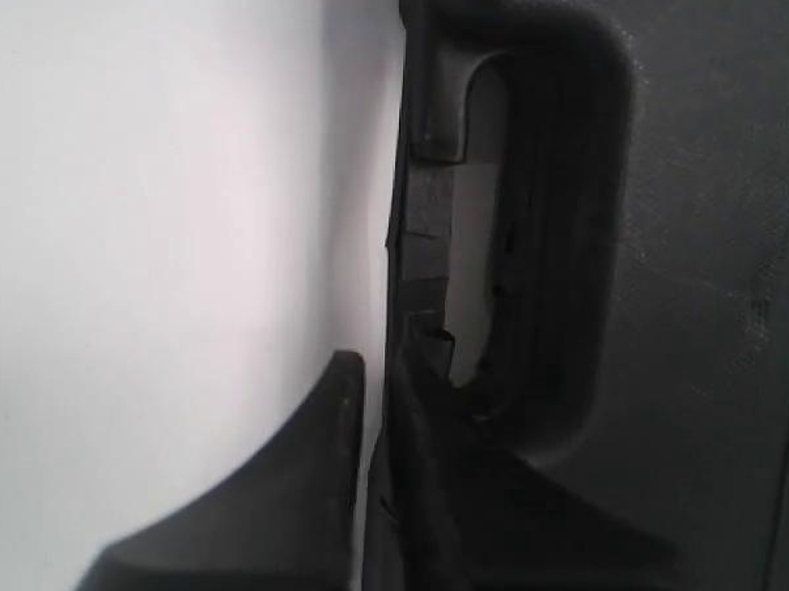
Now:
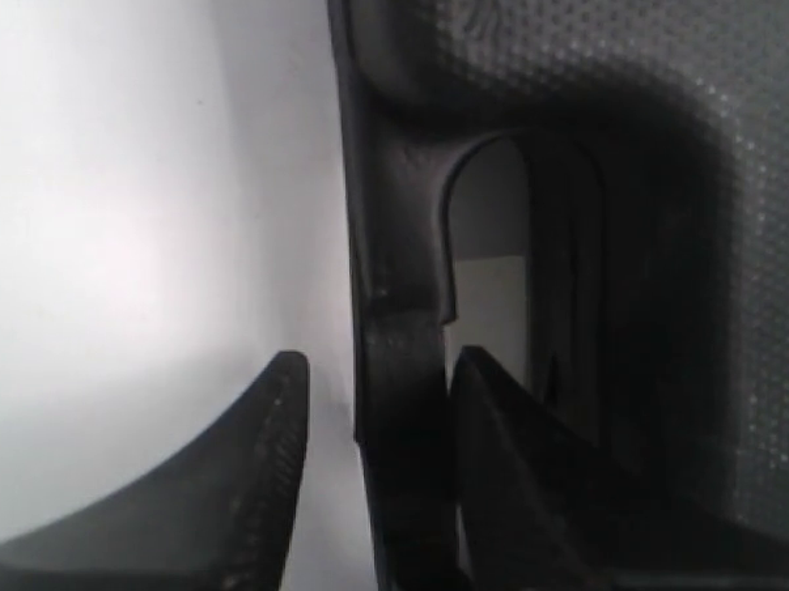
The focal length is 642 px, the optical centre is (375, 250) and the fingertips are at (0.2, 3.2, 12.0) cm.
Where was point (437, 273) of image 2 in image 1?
[459, 133]
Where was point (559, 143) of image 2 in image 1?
[537, 70]
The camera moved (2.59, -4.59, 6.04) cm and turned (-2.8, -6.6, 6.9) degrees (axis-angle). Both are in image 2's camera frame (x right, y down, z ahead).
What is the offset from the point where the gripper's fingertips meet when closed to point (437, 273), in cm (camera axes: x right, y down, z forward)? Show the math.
In image 1: (459, 133)
Lens distortion: small
Corrected for the turn = (459, 133) rotated by (2.8, 6.6, -6.9) degrees = (520, 83)
Disparity in y = 83 - 273 = -190 px
Pixels from centre = 83 - 250 = -167 px
Depth = (focal length * move down - pixels from centre * move ahead) / disparity = (642 * (-4.59) - (-167) * 6.04) / (-190) = (-2946.78 - (-1008.68)) / (-190) = -1938.1 / (-190) = 10.2 cm
Right of the camera = (x - centre x) * depth / focal length = (437 - 375) * 10.2 / 642 = 1.0 cm
Down from the camera = (y - centre y) * depth / focal length = (273 - 250) * 10.2 / 642 = 0.4 cm
Offset = (right, down, depth) - fingertips = (1.0, 0.4, 10.2) - (0.2, 3.2, 12.0) = (0.8, -2.8, -1.8) cm
Between the fingers? no
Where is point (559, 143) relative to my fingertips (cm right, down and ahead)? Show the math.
In image 1: (537, 70)
Lens distortion: small
Corrected for the turn = (537, 70) rotated by (2.8, 6.6, -6.9) degrees = (595, 5)
Disparity in y = 5 - 143 = -138 px
Pixels from centre = 5 - 250 = -245 px
Depth = (focal length * move down - pixels from centre * move ahead) / disparity = (642 * (-4.59) - (-245) * 6.04) / (-138) = (-2946.78 - (-1479.8)) / (-138) = -1466.98 / (-138) = 10.6 cm
Right of the camera = (x - centre x) * depth / focal length = (559 - 375) * 10.6 / 642 = 3.0 cm
Down from the camera = (y - centre y) * depth / focal length = (143 - 250) * 10.6 / 642 = -1.8 cm
Offset = (right, down, depth) - fingertips = (3.0, -1.8, 10.6) - (0.2, 3.2, 12.0) = (2.8, -5.0, -1.4) cm
Between the fingers? no
